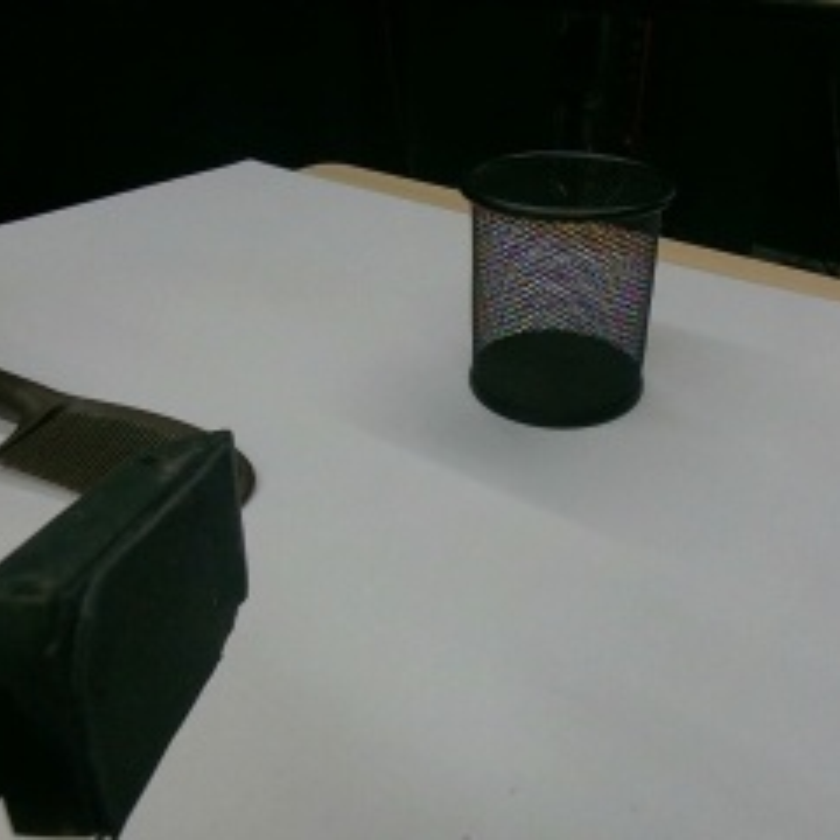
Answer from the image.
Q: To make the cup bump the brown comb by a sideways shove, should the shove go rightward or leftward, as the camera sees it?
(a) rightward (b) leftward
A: (b) leftward
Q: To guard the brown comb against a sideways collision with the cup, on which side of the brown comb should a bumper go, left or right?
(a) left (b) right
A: (b) right
